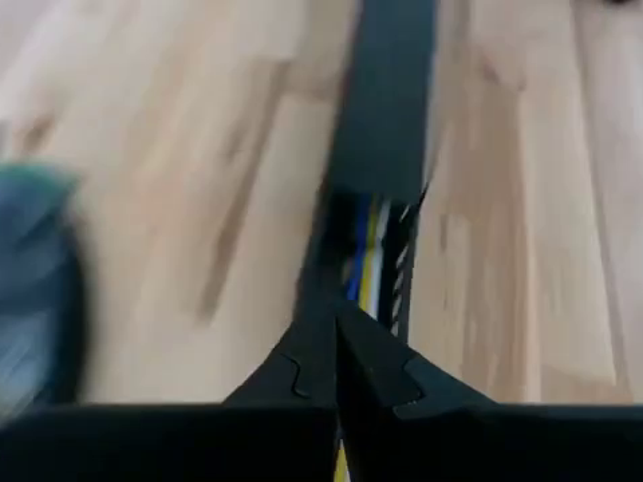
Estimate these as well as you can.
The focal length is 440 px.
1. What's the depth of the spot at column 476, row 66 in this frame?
34.1 cm
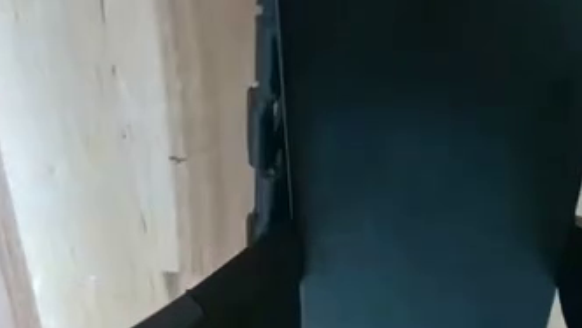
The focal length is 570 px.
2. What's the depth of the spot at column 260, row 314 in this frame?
7.5 cm
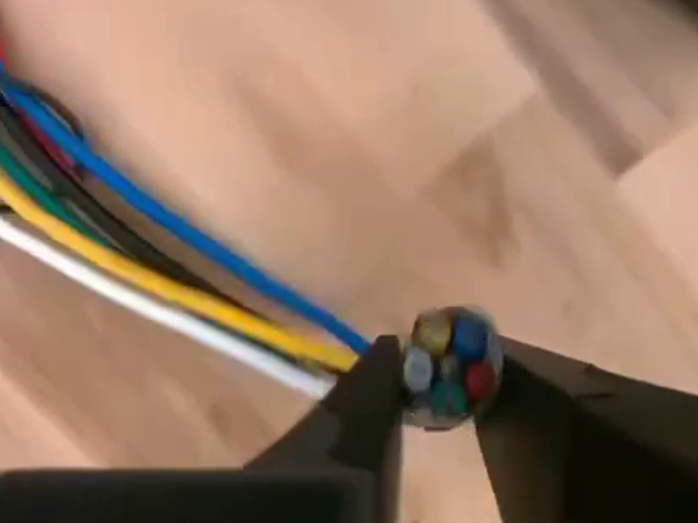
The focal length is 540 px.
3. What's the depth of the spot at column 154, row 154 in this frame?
15.1 cm
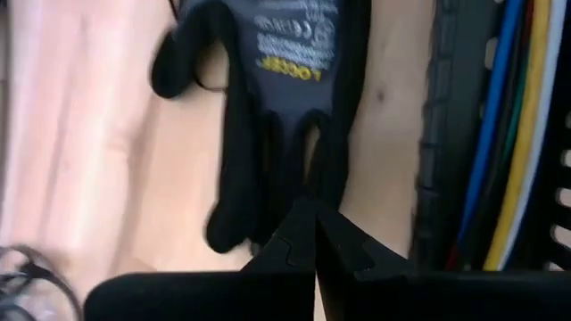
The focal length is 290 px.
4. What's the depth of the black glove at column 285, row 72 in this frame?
14.1 cm
